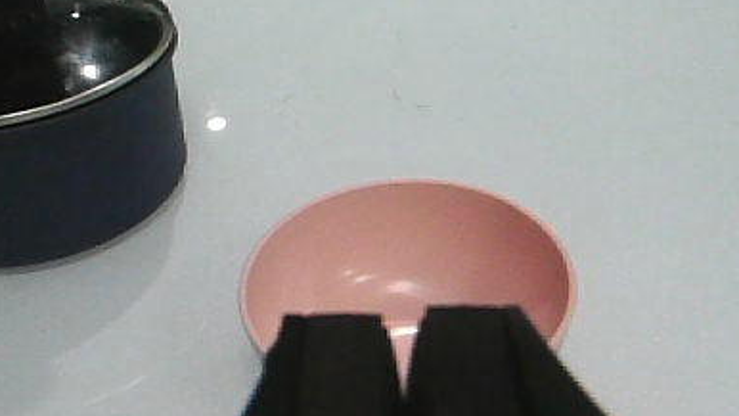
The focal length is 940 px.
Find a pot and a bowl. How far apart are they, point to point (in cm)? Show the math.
Pot: pixel (6, 156), depth ~ 43.7 cm
Bowl: pixel (393, 250), depth ~ 43.9 cm
Difference in the image plane ~ 18.4 cm
Depth difference = 43.9 - 43.7 = 0.2 cm
Total distance = sqrt(difference in the image plane**2 + depth difference**2) = sqrt(18.4**2 + 0.2**2) = 18.4 cm
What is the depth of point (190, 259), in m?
0.482
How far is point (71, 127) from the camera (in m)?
0.442
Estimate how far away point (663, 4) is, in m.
0.731
